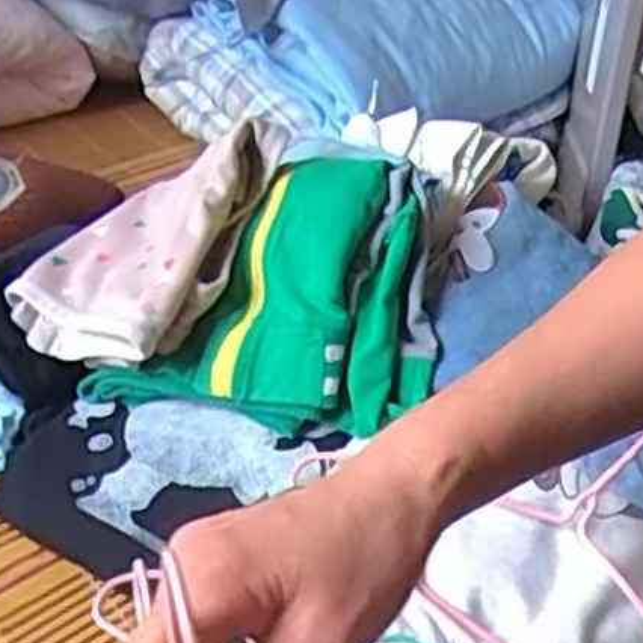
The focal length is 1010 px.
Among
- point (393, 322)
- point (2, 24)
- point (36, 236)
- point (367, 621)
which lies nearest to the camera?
point (367, 621)

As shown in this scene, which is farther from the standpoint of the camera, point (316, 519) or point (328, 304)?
point (328, 304)

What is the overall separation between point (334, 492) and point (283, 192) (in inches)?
13.24

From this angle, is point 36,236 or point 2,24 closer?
point 36,236

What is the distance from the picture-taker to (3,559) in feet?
2.01

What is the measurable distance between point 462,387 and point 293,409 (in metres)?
0.23

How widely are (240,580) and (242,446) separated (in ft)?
1.02

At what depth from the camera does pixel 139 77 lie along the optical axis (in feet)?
3.51

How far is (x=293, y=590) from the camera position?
1.014 feet

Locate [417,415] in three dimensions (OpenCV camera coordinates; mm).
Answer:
(35, 34, 370)

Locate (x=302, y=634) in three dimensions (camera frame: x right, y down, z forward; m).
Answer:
(-0.005, 0.092, 0.307)

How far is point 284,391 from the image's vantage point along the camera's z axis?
59.6 centimetres

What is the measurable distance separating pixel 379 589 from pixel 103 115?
821 millimetres

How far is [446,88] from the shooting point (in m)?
0.91

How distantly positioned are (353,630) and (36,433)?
397 mm

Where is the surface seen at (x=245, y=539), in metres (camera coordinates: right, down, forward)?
(-0.023, 0.066, 0.315)

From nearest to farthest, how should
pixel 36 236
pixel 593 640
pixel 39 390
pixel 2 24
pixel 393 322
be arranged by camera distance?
pixel 593 640 → pixel 393 322 → pixel 39 390 → pixel 36 236 → pixel 2 24

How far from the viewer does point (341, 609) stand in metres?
0.31

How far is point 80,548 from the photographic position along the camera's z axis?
61.3cm

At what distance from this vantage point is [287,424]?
607mm

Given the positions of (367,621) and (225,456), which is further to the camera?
(225,456)

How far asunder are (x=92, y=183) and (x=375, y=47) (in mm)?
272

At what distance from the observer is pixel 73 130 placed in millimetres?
1014
